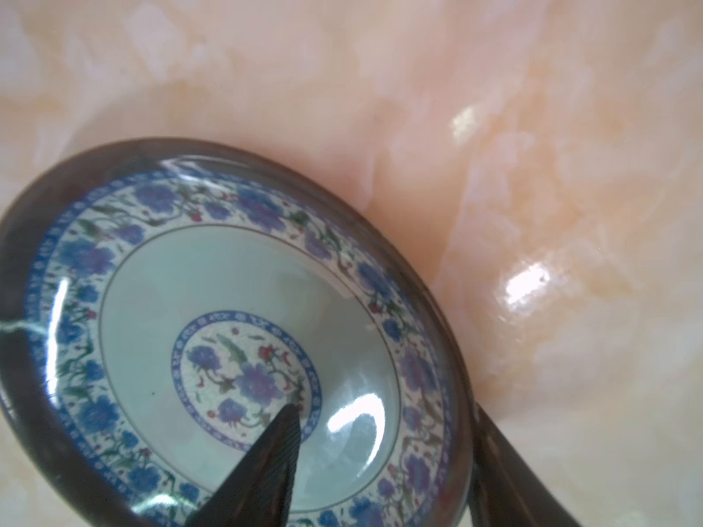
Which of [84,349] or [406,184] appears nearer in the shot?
[406,184]

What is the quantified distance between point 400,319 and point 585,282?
51 mm

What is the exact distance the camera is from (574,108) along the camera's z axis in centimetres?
6.4

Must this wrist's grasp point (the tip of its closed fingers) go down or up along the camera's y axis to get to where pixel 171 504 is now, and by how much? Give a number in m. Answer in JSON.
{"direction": "down", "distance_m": 0.034}

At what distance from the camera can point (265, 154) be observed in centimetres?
8.4

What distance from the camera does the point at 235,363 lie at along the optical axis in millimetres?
95

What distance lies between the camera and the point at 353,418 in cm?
9.3

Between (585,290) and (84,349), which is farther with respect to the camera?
(84,349)

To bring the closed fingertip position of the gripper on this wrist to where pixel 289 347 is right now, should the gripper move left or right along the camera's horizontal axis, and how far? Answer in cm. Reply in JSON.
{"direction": "left", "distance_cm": 2.6}

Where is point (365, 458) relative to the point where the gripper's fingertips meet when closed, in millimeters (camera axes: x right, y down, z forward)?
(-3, 11, 1)

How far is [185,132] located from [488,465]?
0.377 ft

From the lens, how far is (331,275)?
0.259ft

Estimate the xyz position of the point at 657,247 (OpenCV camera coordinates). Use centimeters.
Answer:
(7.8, -0.4, 6.8)

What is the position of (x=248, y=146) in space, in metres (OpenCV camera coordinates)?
(-0.028, -0.031, 0.085)

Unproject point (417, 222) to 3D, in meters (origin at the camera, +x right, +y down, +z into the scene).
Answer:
(0.019, -0.011, 0.080)

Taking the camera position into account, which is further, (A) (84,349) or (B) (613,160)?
(A) (84,349)

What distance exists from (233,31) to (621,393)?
14.2 centimetres

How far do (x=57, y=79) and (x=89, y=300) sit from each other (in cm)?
6.0

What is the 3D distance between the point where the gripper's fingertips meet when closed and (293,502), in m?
0.046

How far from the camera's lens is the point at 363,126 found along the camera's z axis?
0.076 m

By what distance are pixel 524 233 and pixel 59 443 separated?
0.534ft

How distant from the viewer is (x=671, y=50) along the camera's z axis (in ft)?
0.185

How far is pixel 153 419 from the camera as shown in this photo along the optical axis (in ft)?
0.357

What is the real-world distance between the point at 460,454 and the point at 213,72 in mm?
119

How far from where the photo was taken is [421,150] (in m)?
0.074
